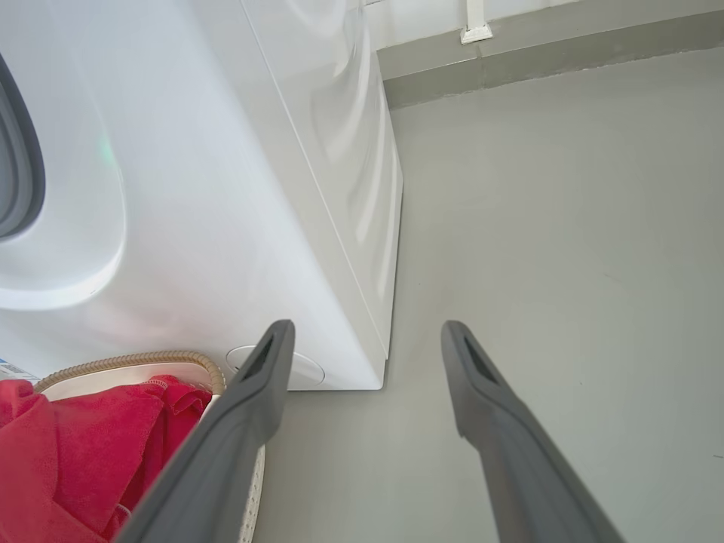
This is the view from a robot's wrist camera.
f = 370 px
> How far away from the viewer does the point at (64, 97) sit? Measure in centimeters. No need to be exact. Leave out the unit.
22
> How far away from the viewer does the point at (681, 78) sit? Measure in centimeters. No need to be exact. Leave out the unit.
75
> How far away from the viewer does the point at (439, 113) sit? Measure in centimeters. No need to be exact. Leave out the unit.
91
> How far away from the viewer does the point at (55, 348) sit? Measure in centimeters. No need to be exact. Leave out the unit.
44
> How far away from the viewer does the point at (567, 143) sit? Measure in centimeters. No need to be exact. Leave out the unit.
71
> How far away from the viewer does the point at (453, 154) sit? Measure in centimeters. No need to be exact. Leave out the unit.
78
